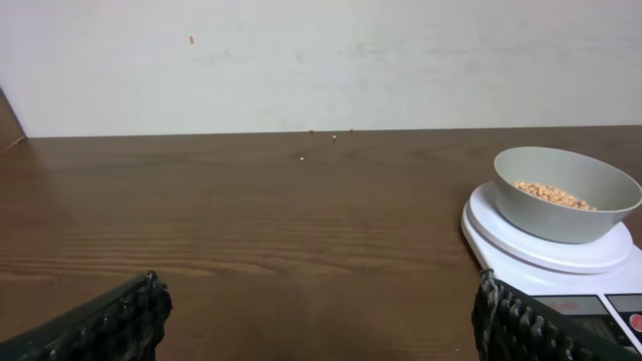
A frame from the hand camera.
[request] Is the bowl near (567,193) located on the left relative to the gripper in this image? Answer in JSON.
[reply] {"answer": false}
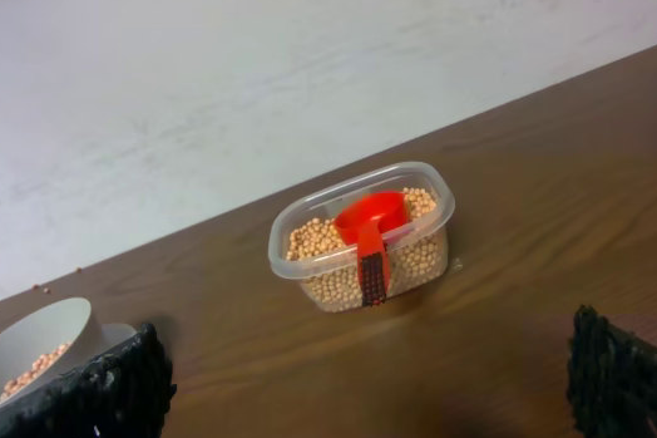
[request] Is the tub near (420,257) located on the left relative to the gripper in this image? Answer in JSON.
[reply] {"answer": false}
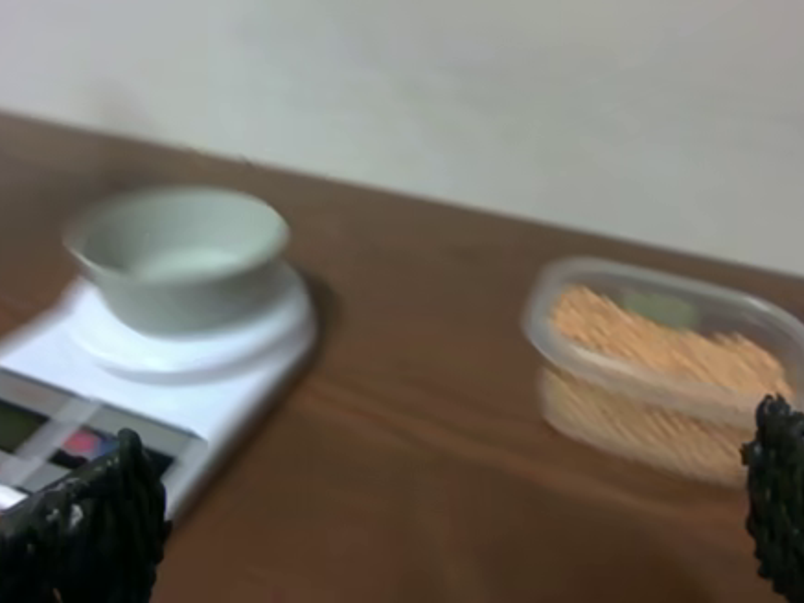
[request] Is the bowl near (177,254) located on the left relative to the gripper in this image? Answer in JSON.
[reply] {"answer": true}
